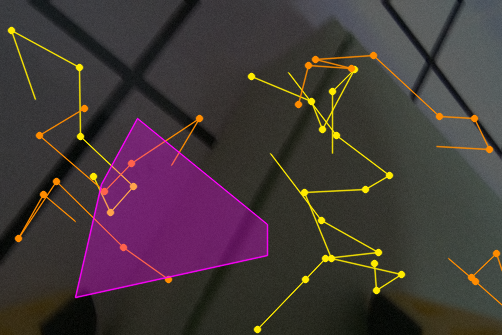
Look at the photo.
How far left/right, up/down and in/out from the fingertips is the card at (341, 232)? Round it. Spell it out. Right by three centimetres / up by two centimetres / forward by zero centimetres.
